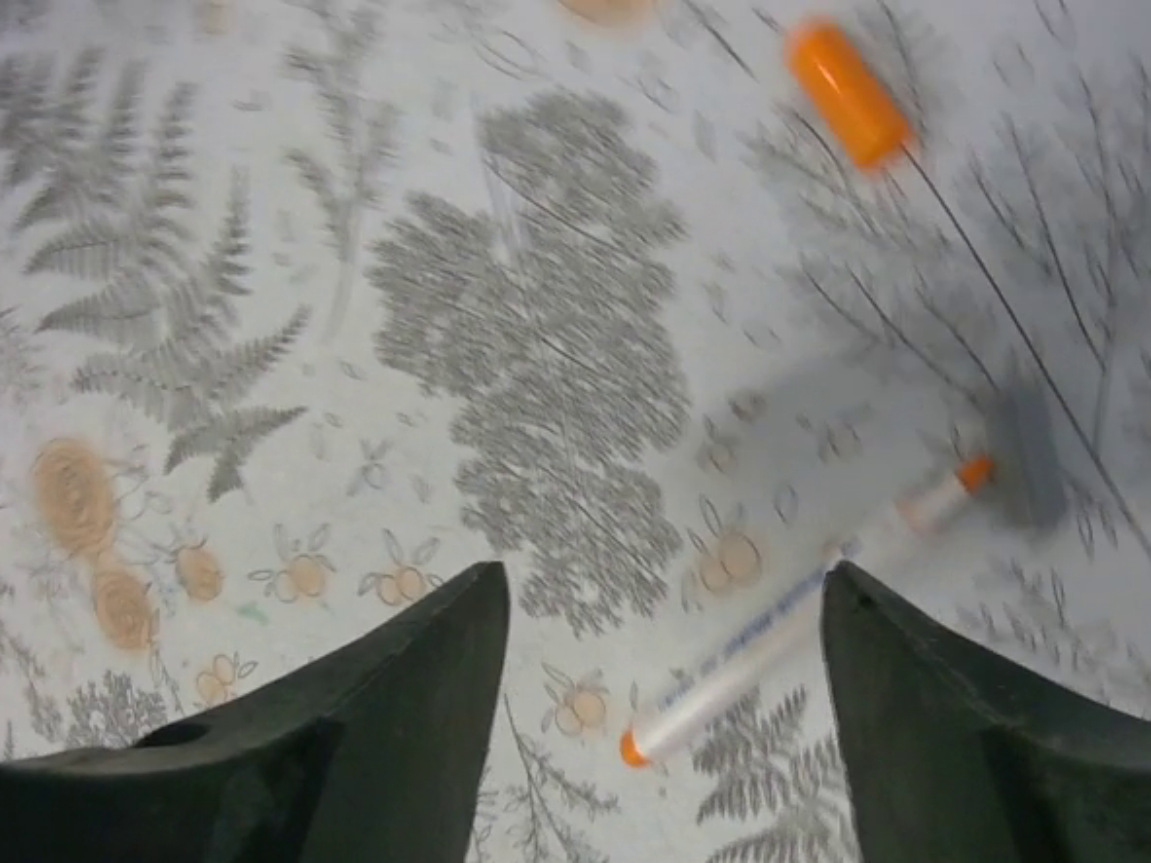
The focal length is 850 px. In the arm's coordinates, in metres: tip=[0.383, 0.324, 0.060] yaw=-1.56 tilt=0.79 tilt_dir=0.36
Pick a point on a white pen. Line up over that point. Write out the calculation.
White pen: pixel (770, 632)
Where the gripper would land: (739, 524)
Error right in the picture ≈ 0.008 m
Error up in the picture ≈ -0.026 m
Picture right, in the arm's axes = (cos(yaw), sin(yaw)) = (cos(-1.56), sin(-1.56)) = (0.011, -1.000)
Picture up, in the arm's axes = (-sin(yaw), cos(yaw)) = (1.000, 0.011)
Move = error right * picture right + error up * picture up = 0.008 * (0.011, -1.000) + (-0.026) * (1.000, 0.011) = (-0.026, -0.008) m
Goal = tip + move = (0.383, 0.324) + (-0.026, -0.008) = (0.357, 0.316) m
Distance to move = sqrt((-0.026)^2 + (-0.008)^2) = 0.027 m
Already lined up (within 0.02 m)? 0.027 >= 0.02, so no
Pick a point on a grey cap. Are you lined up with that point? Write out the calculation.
Grey cap: pixel (1023, 470)
Where the gripper would land: (739, 524)
Error right in the picture ≈ 0.062 m
Error up in the picture ≈ 0.015 m
Picture right, in the arm's axes = (cos(yaw), sin(yaw)) = (cos(-1.56), sin(-1.56)) = (0.011, -1.000)
Picture up, in the arm's axes = (-sin(yaw), cos(yaw)) = (1.000, 0.011)
Move = error right * picture right + error up * picture up = 0.062 * (0.011, -1.000) + 0.015 * (1.000, 0.011) = (0.016, -0.062) m
Goal = tip + move = (0.383, 0.324) + (0.016, -0.062) = (0.399, 0.262) m
Distance to move = sqrt(0.016^2 + (-0.062)^2) = 0.064 m
Lined up (within 0.02 m)? 0.064 >= 0.02, so no
